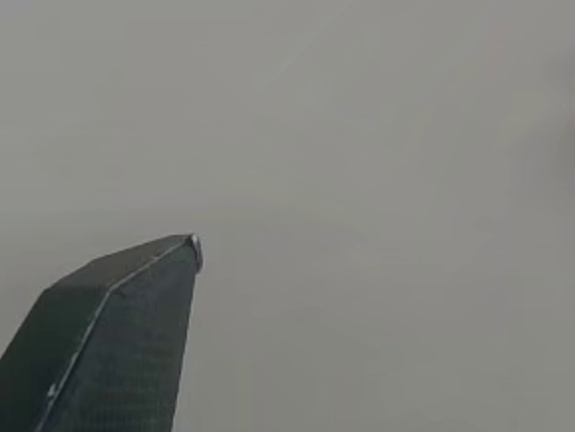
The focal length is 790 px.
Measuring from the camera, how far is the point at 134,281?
0.267 ft

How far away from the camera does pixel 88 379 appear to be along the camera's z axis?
6.9cm

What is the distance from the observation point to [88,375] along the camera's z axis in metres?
0.069

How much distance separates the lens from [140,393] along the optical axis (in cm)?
8.0

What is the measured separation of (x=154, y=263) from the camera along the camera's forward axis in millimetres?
87

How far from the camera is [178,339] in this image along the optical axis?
3.70 inches

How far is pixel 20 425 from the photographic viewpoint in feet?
0.205

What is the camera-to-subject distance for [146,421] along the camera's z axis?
8.1 centimetres
